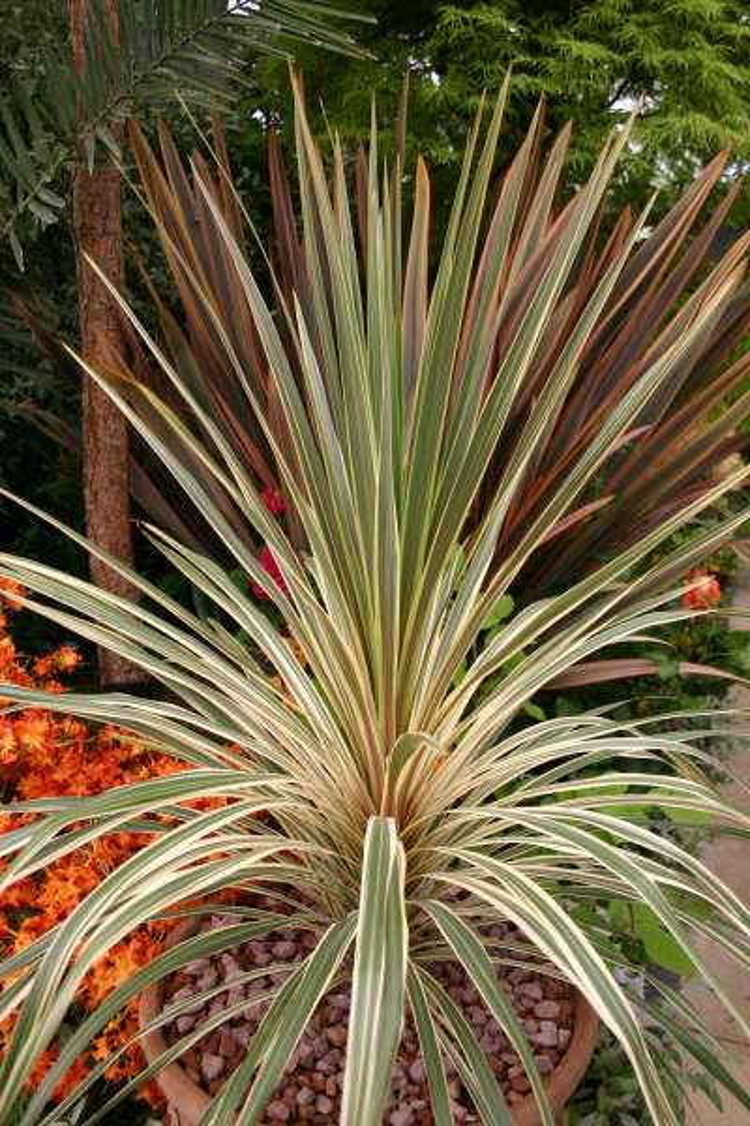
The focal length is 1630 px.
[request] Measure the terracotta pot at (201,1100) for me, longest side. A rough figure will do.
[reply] Roughly 0.4 metres.
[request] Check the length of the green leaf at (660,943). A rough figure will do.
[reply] About 0.1 metres.
